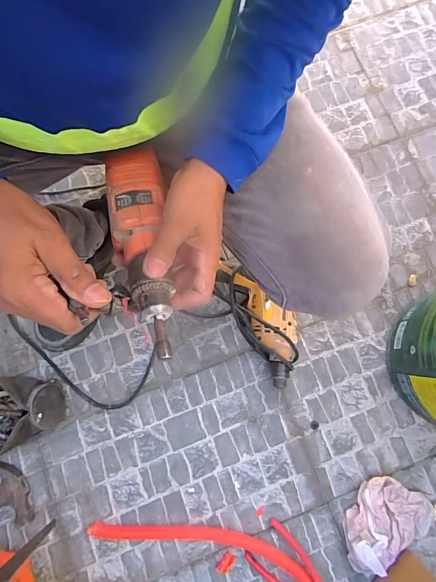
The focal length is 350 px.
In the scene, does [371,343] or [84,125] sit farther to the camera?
[371,343]

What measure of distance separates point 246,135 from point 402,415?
1.956 feet

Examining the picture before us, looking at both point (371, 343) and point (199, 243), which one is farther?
point (371, 343)

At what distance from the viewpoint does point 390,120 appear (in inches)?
29.93

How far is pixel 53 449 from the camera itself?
0.63 m

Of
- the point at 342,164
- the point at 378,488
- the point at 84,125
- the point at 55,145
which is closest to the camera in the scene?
the point at 84,125

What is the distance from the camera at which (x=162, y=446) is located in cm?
62.9

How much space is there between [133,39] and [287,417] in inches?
23.94

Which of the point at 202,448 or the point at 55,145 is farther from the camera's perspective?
the point at 202,448

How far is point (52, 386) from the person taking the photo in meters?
0.62

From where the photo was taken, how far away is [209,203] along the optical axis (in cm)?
30.8

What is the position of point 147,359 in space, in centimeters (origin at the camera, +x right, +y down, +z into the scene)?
(-13.4, 13.1, 65.9)

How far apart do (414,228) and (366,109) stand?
28.8cm

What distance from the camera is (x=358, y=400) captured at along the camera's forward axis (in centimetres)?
65.2

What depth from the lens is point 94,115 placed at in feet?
0.86

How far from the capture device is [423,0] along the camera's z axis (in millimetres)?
838

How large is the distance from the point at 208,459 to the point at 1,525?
14.80 inches

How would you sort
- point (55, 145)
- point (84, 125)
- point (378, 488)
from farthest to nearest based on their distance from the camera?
point (378, 488) > point (55, 145) > point (84, 125)

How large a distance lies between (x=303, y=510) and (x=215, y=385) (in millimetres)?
268

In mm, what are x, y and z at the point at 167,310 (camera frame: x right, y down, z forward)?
(-44, 16, 298)

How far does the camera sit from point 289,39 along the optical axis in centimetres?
30.4

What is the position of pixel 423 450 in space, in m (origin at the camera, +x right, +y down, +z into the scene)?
(0.380, 0.294, 0.636)

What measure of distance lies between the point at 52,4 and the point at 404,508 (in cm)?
78.0
